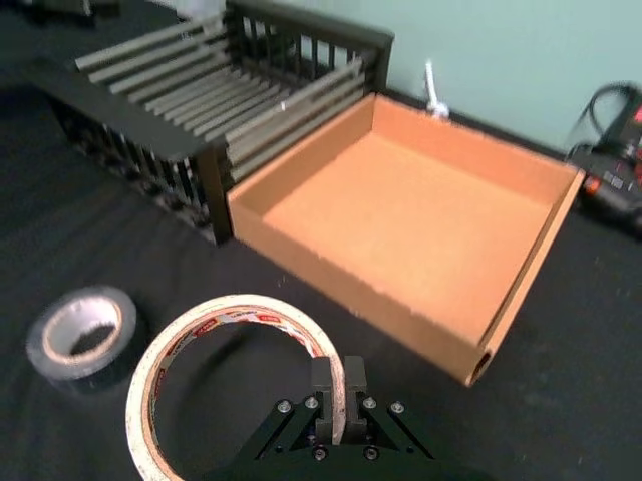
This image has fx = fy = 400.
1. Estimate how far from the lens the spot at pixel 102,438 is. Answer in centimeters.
I'd estimate 20.9 centimeters.
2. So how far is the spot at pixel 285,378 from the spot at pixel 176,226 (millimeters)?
I get 159 millimeters.
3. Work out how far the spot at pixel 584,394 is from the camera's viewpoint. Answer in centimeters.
I'd estimate 22.7 centimeters.
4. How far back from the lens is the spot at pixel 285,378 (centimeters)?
Maybe 23.3 centimeters.
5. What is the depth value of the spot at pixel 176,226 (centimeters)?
Around 31.7 centimeters.
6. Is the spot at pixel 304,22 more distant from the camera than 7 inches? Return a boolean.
True
